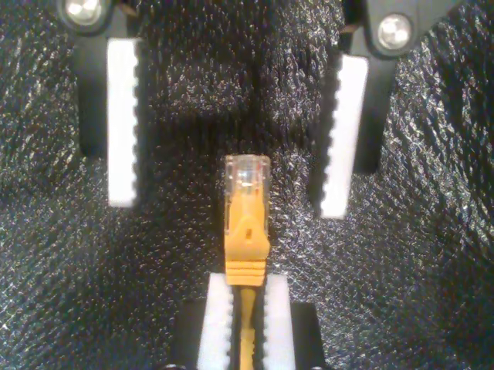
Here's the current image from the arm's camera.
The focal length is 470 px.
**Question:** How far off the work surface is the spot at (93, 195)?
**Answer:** approximately 0.0 cm

